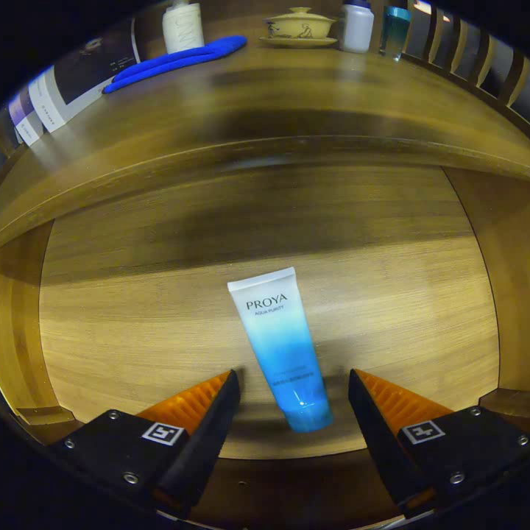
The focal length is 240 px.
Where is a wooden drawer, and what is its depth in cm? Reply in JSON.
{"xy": [123, 309], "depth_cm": 14.9}
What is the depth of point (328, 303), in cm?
15.6
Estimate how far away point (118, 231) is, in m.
0.163
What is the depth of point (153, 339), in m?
0.145
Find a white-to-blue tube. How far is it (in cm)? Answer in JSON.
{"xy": [282, 345], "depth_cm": 12.8}
